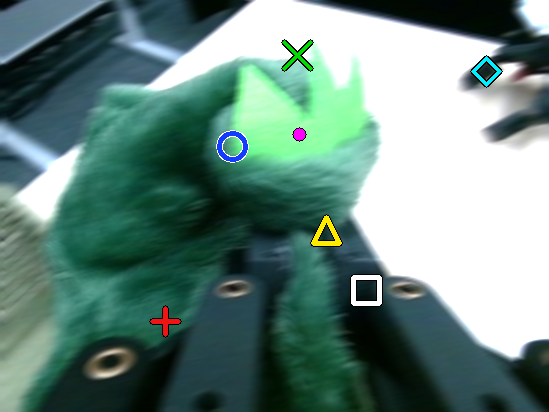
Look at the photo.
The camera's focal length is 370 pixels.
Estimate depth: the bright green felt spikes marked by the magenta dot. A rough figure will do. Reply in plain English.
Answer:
Its depth is about 9 cm.
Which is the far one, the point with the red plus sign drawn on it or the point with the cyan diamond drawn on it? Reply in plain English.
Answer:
The point with the cyan diamond drawn on it is further away.
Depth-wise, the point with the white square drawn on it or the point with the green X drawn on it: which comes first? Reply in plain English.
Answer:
It looks like the point with the white square drawn on it is nearer.
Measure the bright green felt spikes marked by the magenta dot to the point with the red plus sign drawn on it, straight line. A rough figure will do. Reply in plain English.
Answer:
About 6 cm apart.
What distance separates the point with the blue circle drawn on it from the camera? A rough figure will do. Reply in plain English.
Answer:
It's roughly 9 cm from the lens.
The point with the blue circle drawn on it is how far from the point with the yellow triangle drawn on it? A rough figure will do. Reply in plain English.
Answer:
approx 3 cm
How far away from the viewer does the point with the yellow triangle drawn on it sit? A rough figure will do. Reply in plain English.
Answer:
Its depth is about 9 cm.
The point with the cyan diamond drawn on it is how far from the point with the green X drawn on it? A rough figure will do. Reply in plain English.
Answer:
About 25 cm, straight-line.
